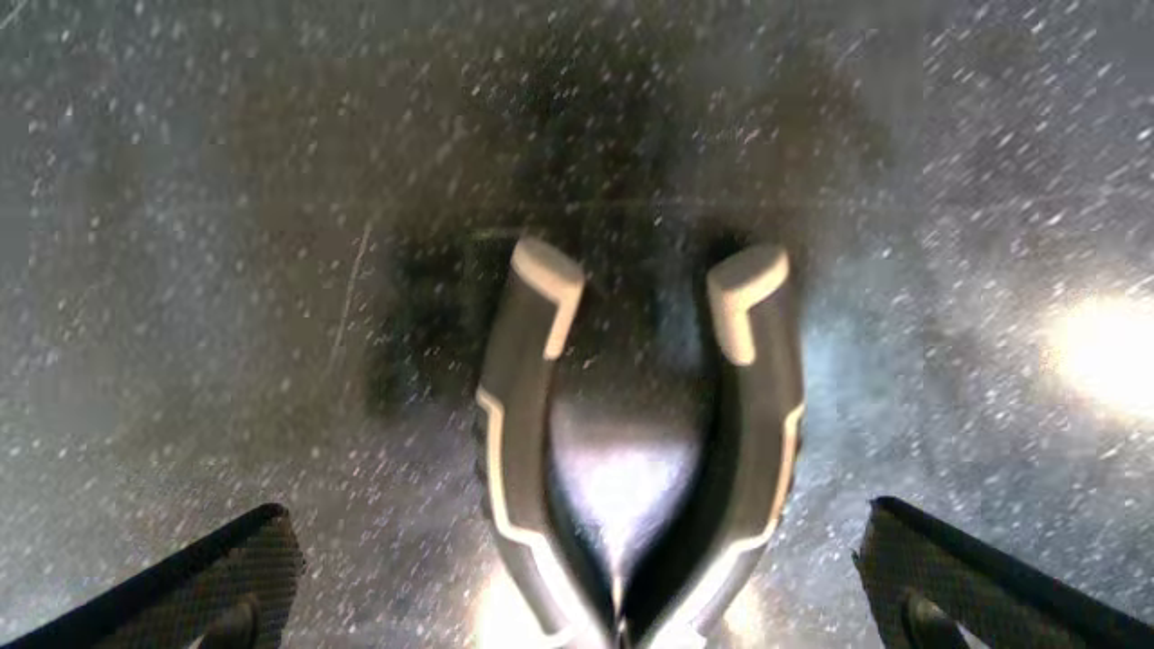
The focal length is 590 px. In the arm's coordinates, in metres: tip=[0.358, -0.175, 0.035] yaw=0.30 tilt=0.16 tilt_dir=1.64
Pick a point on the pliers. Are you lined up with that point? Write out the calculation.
Pliers: pixel (511, 433)
Spot straight below the gripper: (565, 473)
Error right in the picture ≈ -0.010 m
Error up in the picture ≈ 0.015 m
Picture right, in the arm's axes = (cos(yaw), sin(yaw)) = (cos(0.30), sin(0.30)) = (0.955, 0.296)
Picture up, in the arm's axes = (-sin(yaw), cos(yaw)) = (-0.296, 0.955)
Move = error right · picture right + error up · picture up = -0.010 · (0.955, 0.296) + 0.015 · (-0.296, 0.955) = (-0.014, 0.011) m
New position = tip + move = (0.358, -0.175) + (-0.014, 0.011) = (0.344, -0.164) m
Distance to move = √((-0.014)² + 0.011²) = 0.018 m
Lined up (within 0.02 m)? 0.018 < 0.02, so yes
